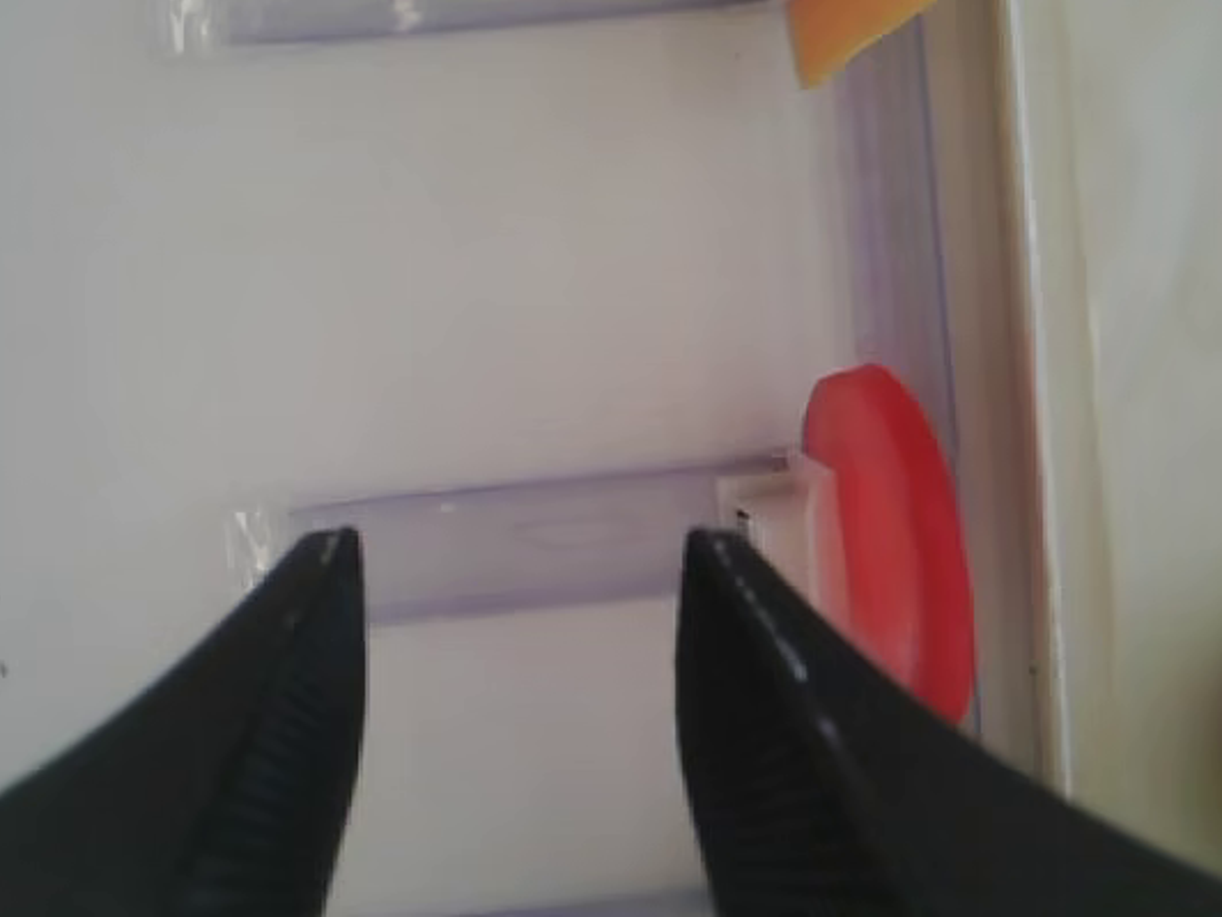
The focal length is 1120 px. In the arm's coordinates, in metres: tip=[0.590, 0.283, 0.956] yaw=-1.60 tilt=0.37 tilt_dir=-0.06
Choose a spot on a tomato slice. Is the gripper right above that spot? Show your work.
Tomato slice: pixel (869, 433)
Going straight down, the gripper lands at: (509, 419)
Error right in the picture ≈ 0.074 m
Error up in the picture ≈ 0.002 m
Picture right, in the arm's axes = (cos(yaw), sin(yaw)) = (cos(-1.60), sin(-1.60)) = (-0.029, -1.000)
Picture up, in the arm's axes = (-sin(yaw), cos(yaw)) = (1.000, -0.029)
Move = error right × picture right + error up × picture up = 0.074 × (-0.029, -1.000) + 0.002 × (1.000, -0.029) = (0.000, -0.074) m
Target = tip + move = (0.590, 0.283) + (0.000, -0.074) = (0.590, 0.209) m
Length of the move = √(0.000² + (-0.074)²) = 0.074 m
Lined up (within 0.02 m)? 0.074 ≥ 0.02, so no
